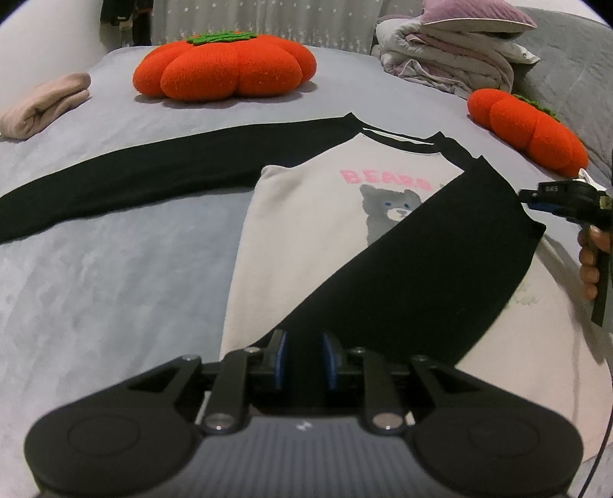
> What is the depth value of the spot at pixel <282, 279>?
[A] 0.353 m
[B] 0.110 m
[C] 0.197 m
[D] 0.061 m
[C]
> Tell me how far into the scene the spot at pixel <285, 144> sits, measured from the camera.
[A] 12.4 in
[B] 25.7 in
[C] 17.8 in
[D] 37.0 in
[A]
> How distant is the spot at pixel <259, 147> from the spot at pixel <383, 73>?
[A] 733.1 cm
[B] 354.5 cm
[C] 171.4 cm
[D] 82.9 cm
[D]
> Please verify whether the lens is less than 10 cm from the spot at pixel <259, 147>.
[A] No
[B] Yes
[A]
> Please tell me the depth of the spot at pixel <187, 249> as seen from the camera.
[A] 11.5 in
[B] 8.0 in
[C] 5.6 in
[B]
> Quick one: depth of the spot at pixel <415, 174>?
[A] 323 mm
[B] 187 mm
[A]
